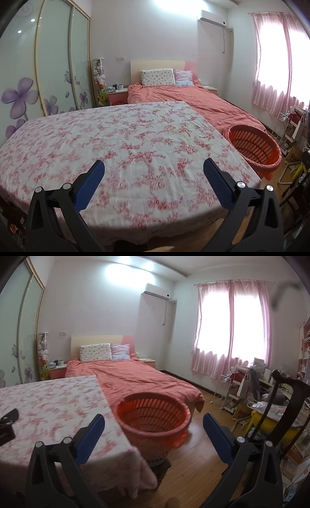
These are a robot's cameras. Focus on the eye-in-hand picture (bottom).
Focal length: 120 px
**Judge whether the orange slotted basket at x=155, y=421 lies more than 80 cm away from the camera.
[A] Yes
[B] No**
B

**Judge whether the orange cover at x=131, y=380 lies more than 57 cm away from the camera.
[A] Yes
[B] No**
A

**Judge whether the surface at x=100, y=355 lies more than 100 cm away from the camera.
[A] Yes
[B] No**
A

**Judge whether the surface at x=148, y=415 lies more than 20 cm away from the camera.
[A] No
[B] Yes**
B

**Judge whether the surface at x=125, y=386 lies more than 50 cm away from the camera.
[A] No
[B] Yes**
B

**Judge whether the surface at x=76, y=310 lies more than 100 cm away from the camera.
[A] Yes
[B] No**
A

